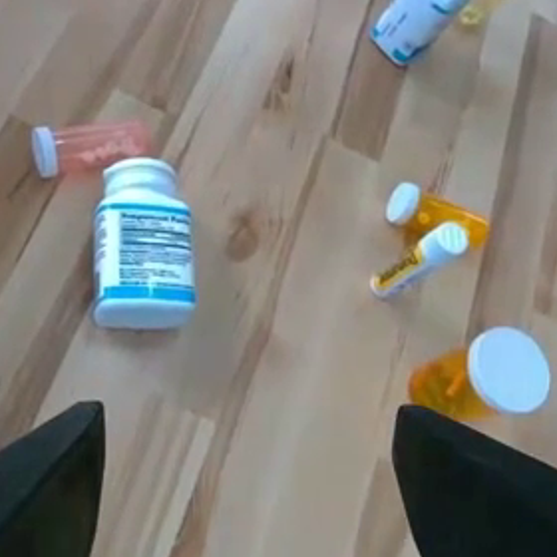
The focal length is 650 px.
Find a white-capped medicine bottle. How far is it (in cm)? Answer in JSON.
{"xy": [144, 257], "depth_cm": 32.0}
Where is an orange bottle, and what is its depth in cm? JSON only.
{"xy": [86, 148], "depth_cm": 36.5}
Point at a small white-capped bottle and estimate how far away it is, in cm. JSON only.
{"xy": [444, 245], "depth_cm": 33.4}
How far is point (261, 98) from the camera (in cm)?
42.0
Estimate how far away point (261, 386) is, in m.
0.358
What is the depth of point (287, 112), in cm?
42.3
